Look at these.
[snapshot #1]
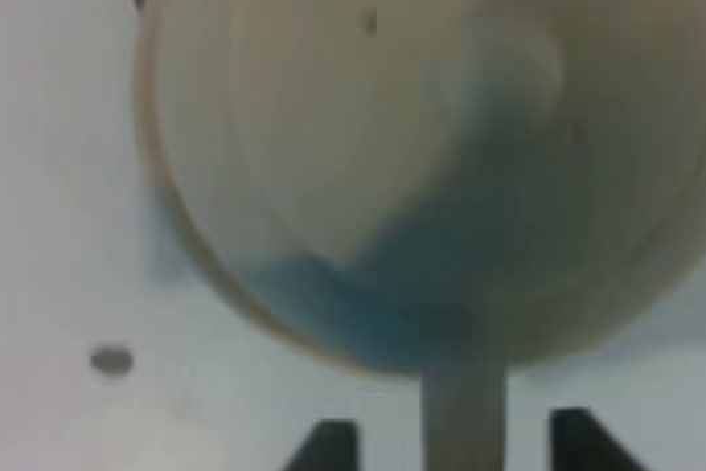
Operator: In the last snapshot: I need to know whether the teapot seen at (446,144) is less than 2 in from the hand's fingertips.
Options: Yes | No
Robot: No
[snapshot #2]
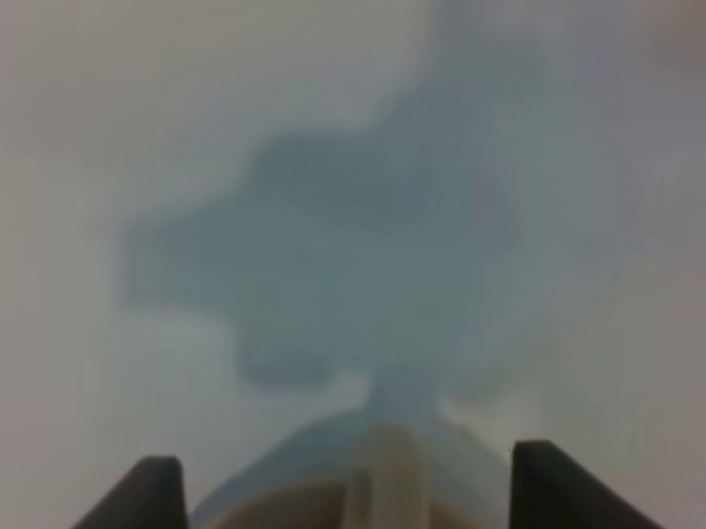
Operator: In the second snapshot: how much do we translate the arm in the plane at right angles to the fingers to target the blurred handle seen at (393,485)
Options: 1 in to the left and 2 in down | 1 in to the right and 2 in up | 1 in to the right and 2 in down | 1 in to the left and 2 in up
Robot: 1 in to the right and 2 in down
